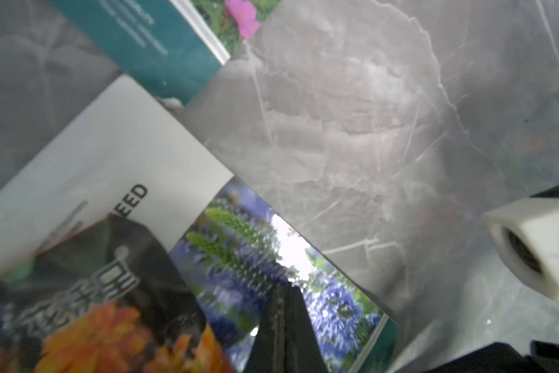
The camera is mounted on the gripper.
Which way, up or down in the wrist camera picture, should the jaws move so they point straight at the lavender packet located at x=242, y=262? up
